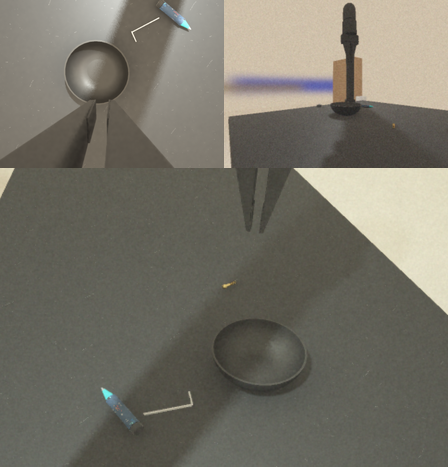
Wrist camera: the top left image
Does the gap between the lens and the bowl @ (96, 71) exceed 0.2 m? -> yes
What is the depth value of the marker @ (172, 13), in m? Tell me briefly. -> Close to 0.324 m.
I want to know how far point (178, 21) is from the camera. Report lengths in m. Answer in a sentence. -> It's about 0.331 m away.
For this image, determine the depth of the hex key @ (142, 26). Report lengths in m. Tell me briefly. -> Looks like 0.343 m.
please estimate depth for point (120, 15)
Report lengths in m. Tell me briefly. -> Estimated at 0.339 m.
Let me know whether point (83, 34) is farther from the camera than 0.2 m. -> yes
What is the distance between the camera and point (31, 92), in m? Tell me briefly. -> Approximately 0.386 m.
Now find how far the bowl @ (96, 71) is from the hex key @ (142, 26). Report lengths in m. Tell me briefly. -> Around 0.160 m, point to point.
